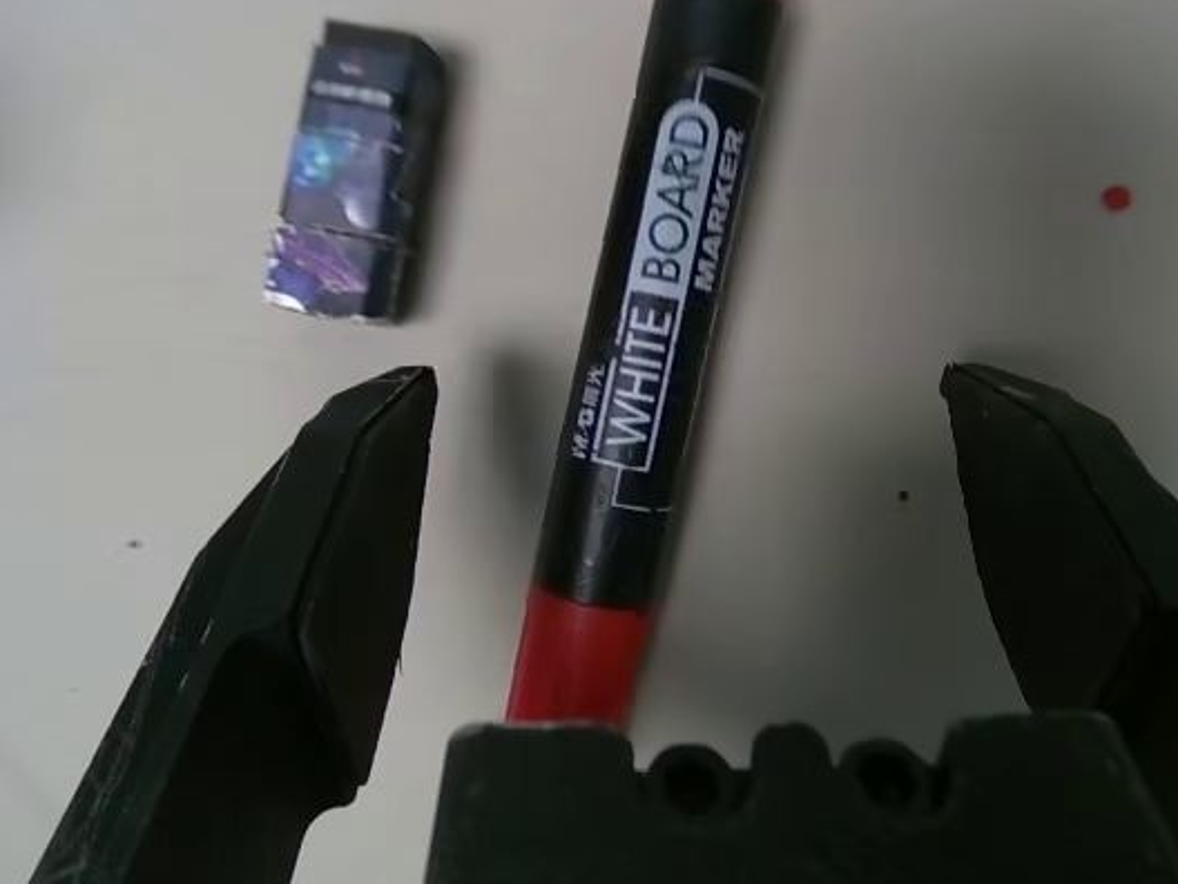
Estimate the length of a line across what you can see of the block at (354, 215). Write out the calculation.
Physical size ≈ 4.2 cm
Endpoints: (332, 315), (395, 32)
Apparent size = √((395 − 332)² + (315 − 32)²) = 290 px
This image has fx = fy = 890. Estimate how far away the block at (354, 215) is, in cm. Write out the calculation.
Depth = focal length × physical size / apparent size = 890 × 4.2 / 290 = 12.9 cm
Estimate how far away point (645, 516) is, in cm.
12.1
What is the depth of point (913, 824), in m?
0.057
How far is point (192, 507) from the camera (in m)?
0.139
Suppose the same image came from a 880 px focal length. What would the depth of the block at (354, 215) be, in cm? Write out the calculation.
Depth = focal length × physical size / apparent size = 880 × 4.2 / 290 = 12.7 cm
